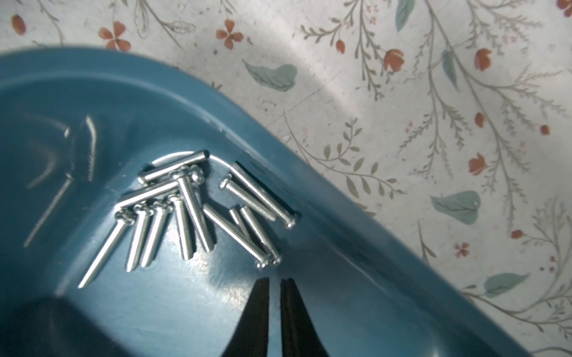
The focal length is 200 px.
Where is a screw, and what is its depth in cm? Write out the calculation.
Location: (124, 217)
Endpoints: (85, 272), (129, 212)
Apparent span = √((129 − 85)² + (272 − 212)²) = 74 px
True span ≈ 3.8 cm
Distance from the camera = focal length × true span ÷ apparent span = 200 × 3.8 ÷ 74 = 10.3 cm
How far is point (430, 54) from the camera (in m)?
0.11
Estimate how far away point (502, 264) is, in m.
0.13
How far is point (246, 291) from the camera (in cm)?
11.1
